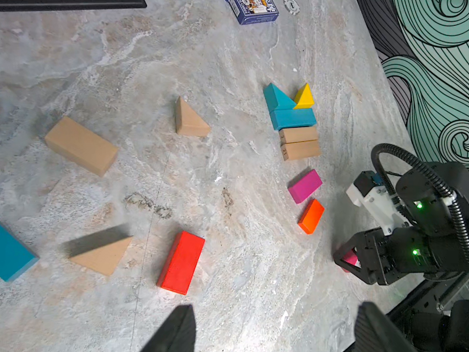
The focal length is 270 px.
From the camera's view, to sweep the orange-red rectangular wooden block located at (309, 221) away from the gripper, do you sweep to the right? yes
In the camera's view, which direction should the gripper travel to reach the orange-red rectangular wooden block located at (309, 221), left or right? right
Which side of the image, left or right, is nearer to the pink-red block located at (306, 185)? right
If I push the pink-red block located at (306, 185) from its right side, will it move toward the centre or away from the centre of the photo? toward the centre
